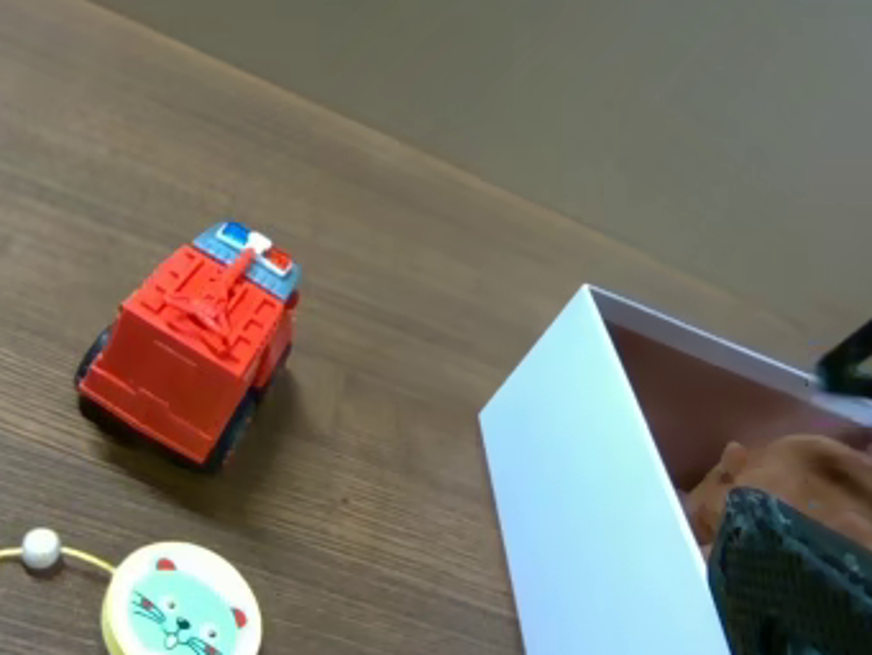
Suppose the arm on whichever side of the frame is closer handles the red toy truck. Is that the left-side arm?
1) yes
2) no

1

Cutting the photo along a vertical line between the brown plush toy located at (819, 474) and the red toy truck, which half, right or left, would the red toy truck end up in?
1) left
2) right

1

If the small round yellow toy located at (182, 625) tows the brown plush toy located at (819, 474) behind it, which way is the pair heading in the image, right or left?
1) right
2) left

2

